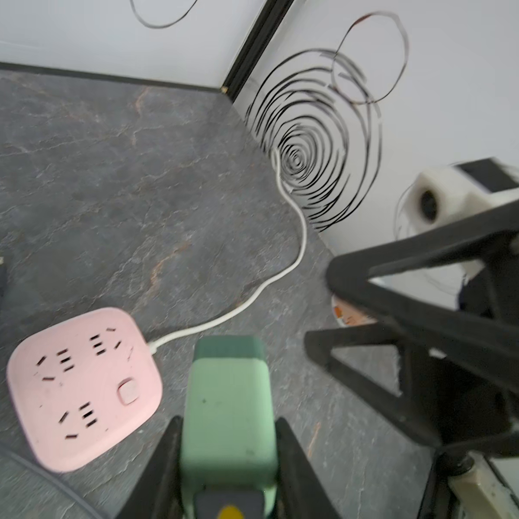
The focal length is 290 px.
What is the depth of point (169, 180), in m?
0.41
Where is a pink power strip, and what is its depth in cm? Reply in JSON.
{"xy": [83, 375], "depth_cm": 22.6}
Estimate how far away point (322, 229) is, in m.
0.61
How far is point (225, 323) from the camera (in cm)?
35.2
